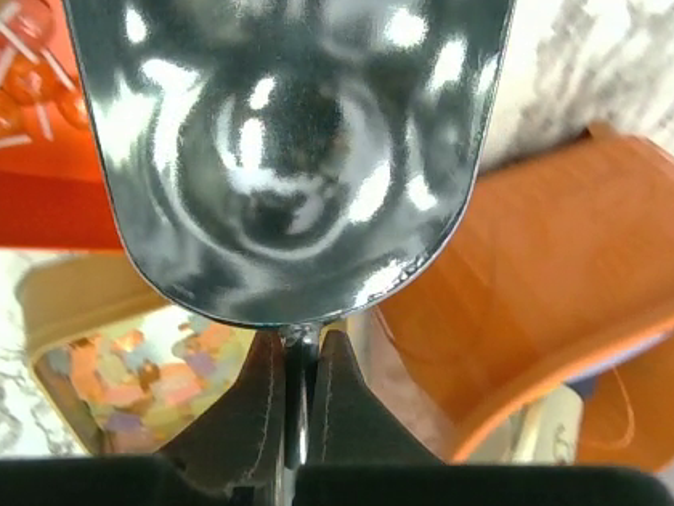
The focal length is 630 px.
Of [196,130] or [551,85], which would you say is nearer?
[196,130]

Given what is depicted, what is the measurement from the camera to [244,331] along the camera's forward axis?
0.429 m

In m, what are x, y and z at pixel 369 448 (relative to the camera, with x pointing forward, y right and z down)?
(0.080, 0.004, 0.025)

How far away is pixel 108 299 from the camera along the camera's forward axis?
0.323m

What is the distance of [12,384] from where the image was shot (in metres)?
0.403

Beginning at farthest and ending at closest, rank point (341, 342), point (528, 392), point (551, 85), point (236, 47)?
point (551, 85)
point (528, 392)
point (341, 342)
point (236, 47)

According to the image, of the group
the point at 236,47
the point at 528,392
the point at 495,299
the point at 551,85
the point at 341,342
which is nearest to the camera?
the point at 236,47

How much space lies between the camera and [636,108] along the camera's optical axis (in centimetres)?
46.7

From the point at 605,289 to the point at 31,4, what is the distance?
302 mm

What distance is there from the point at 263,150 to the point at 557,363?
0.833 ft

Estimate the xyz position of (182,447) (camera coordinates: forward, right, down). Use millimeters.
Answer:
(81, -20, 25)

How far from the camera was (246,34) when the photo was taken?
0.083 m

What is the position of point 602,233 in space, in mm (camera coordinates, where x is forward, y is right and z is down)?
(368, 155, -11)

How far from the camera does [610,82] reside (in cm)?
43.4

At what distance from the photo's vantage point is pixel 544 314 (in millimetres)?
331

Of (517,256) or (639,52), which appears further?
(639,52)

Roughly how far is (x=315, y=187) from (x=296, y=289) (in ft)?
0.065

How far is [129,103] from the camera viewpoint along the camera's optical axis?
0.281ft

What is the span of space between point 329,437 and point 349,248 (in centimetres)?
3.3

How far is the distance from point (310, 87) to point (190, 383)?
0.398 metres

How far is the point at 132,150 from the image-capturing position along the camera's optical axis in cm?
8.9

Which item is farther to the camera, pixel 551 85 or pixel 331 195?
pixel 551 85

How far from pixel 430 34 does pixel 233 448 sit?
6.2 cm
